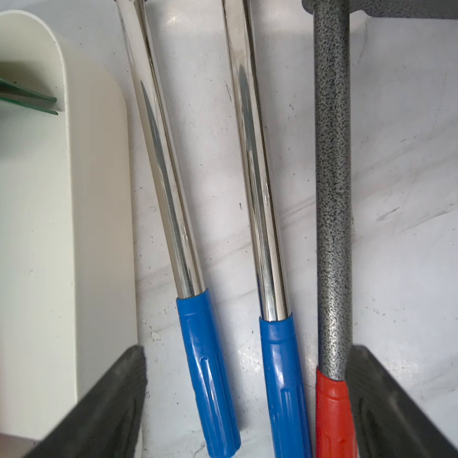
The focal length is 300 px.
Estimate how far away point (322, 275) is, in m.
0.196
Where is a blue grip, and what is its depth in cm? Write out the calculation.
Pixel: (207, 368)
Edges: (191, 380), (226, 372)
Apparent size = √((226 - 191)² + (380 - 372)²) = 36 px
Actual size ≈ 2.6 cm
Depth = focal length · actual size / apparent size = 300 · 2.6 / 36 = 21.7 cm
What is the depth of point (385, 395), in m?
0.071
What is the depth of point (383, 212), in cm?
21.0
